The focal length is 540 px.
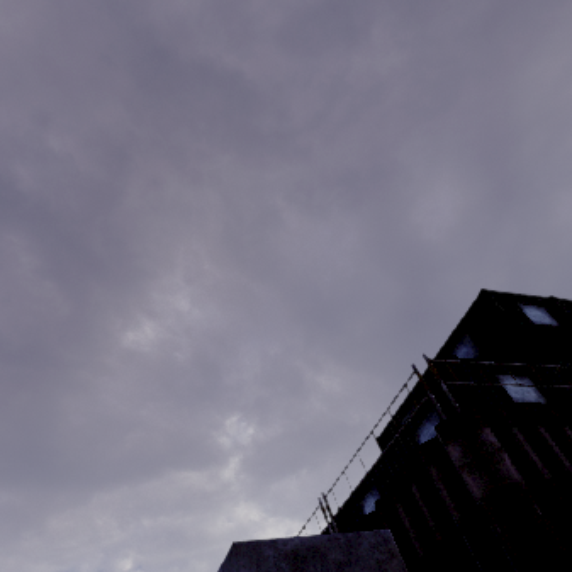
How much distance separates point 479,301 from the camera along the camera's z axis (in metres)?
14.2

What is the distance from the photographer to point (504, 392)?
10.8 metres

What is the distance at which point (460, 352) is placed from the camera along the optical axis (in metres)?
14.5

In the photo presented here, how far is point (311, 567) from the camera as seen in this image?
5.43 feet

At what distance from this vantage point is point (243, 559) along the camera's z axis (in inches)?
63.0

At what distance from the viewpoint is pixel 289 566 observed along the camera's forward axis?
5.36 ft

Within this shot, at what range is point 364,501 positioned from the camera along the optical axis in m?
13.2

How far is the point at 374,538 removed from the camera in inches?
72.0

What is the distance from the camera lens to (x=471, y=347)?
14172 millimetres
